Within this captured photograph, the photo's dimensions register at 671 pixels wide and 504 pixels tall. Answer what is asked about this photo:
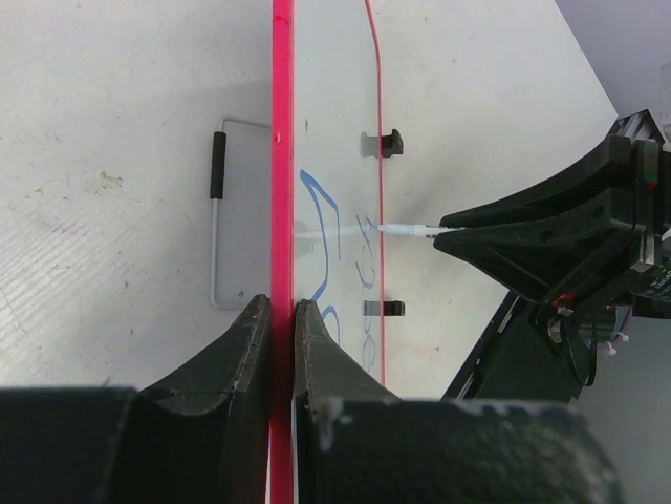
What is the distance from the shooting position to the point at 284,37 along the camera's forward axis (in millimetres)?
137

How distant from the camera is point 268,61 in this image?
38.3 cm

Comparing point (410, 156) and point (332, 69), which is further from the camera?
point (410, 156)

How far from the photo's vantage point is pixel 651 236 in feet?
0.761

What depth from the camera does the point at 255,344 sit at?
0.328ft

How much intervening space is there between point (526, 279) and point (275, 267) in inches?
8.91

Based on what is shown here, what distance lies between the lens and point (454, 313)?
47.2cm

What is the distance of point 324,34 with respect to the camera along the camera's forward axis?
19.2 cm

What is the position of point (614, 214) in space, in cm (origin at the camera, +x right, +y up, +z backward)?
(13.5, 1.8, -23.0)

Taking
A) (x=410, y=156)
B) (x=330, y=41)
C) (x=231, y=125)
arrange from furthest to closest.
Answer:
(x=410, y=156) > (x=231, y=125) > (x=330, y=41)

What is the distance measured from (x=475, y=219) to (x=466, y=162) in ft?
0.670

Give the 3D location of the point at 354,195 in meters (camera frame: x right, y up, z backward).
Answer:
(0.011, 0.032, -0.266)

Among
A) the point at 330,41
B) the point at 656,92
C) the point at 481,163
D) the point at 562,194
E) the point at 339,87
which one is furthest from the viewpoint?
the point at 656,92

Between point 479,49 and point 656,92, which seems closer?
point 479,49

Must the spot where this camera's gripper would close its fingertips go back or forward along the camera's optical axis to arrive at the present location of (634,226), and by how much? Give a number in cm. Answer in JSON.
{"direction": "forward", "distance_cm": 8.0}

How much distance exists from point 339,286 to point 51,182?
0.706 feet

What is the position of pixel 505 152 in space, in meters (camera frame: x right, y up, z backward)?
(0.194, 0.113, -0.535)

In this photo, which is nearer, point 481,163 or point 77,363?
point 77,363

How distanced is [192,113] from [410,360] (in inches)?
11.51

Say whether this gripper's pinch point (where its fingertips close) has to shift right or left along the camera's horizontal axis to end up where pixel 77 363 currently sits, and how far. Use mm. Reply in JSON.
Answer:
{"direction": "left", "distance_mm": 155}

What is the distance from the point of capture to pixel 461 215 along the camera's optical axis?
317 millimetres

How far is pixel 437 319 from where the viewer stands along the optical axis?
1.507ft

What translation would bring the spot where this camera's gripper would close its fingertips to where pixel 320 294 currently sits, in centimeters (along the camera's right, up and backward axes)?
(1.1, 0.3, -2.4)

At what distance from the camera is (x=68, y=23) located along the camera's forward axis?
0.301 metres

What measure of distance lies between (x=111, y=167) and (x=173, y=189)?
0.045 meters

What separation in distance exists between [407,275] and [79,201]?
289 millimetres

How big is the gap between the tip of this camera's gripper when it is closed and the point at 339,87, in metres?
0.129
